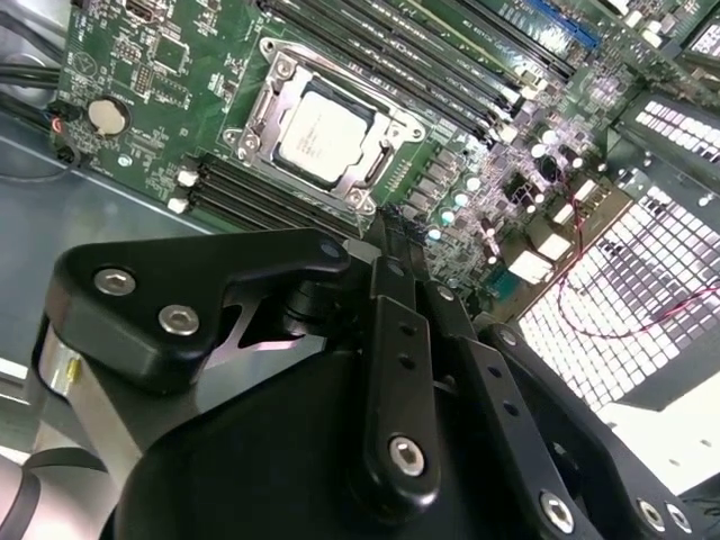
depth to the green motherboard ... 25 centimeters
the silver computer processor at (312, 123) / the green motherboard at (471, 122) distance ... 9 centimeters
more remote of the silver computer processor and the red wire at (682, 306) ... the silver computer processor
